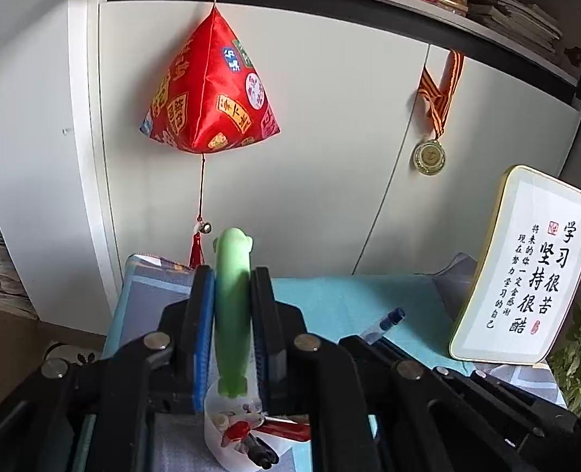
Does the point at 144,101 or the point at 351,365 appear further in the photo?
the point at 144,101

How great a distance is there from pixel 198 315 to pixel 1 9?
52.0 cm

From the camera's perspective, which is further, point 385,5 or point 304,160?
point 304,160

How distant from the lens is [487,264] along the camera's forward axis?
342 millimetres

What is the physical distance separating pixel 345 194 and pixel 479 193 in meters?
0.329

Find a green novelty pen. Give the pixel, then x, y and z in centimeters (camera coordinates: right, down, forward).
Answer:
[233,306], at (-1.9, 2.5, 11.6)

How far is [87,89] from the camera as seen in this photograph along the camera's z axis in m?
0.411

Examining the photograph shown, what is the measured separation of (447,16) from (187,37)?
0.433 m

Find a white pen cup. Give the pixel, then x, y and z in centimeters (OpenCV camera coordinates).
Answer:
[235, 437], at (-2.5, 10.9, 15.5)

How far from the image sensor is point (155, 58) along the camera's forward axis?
409 mm

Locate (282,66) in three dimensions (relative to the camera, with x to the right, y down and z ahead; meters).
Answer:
(-0.005, -0.247, 0.450)

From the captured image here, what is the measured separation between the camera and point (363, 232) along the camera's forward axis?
0.683 metres

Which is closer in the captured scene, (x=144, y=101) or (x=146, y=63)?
(x=146, y=63)

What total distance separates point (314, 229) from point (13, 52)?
0.613m

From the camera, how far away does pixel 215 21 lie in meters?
0.361

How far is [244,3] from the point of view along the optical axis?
0.389 meters

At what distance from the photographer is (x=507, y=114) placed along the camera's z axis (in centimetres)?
54.9

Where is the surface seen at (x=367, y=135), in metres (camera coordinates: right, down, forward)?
(0.134, -0.165, 0.542)

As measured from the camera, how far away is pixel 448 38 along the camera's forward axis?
1.510ft
